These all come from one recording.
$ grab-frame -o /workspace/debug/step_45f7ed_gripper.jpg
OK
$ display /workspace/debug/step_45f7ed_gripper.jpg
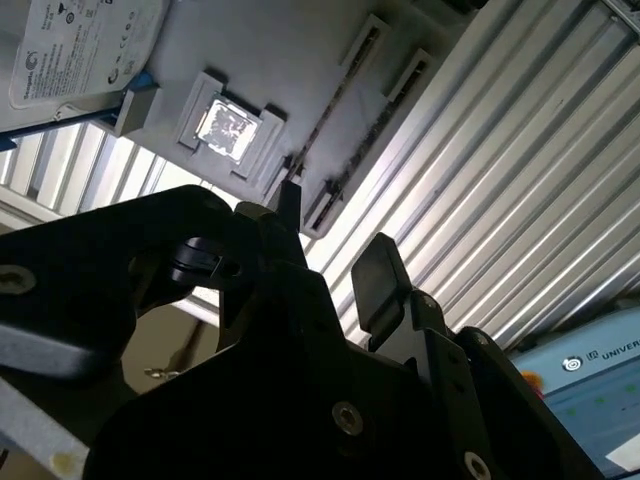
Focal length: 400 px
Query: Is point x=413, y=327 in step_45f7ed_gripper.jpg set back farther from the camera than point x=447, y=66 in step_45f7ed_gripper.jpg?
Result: No
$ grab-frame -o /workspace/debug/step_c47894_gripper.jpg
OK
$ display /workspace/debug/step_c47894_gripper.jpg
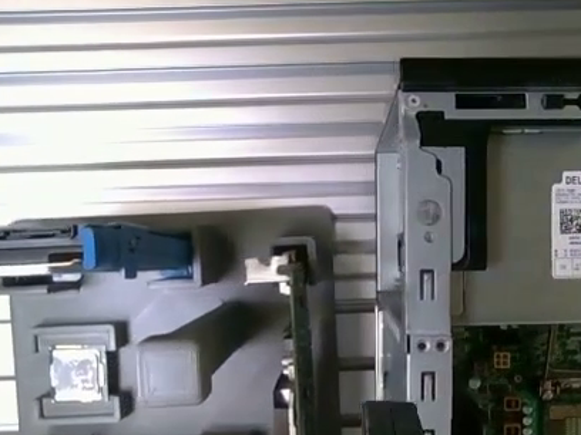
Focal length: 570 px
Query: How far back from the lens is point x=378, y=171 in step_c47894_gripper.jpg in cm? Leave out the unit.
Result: 36.8
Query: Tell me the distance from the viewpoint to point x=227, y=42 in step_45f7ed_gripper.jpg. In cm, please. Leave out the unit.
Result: 25.8
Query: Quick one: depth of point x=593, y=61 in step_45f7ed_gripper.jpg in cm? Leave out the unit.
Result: 26.7
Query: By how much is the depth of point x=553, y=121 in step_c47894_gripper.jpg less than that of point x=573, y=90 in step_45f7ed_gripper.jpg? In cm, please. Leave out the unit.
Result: 6.6
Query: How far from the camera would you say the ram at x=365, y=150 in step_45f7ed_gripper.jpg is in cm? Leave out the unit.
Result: 28.9
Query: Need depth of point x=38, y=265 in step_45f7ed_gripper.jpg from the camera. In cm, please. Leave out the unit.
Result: 6.8
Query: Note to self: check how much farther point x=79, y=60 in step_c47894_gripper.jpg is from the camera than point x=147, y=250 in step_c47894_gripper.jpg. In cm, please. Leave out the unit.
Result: 12.0
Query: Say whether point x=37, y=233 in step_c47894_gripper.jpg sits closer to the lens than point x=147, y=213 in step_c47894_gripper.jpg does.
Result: Yes
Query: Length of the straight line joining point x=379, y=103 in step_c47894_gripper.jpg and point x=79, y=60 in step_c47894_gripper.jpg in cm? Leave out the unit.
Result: 20.2
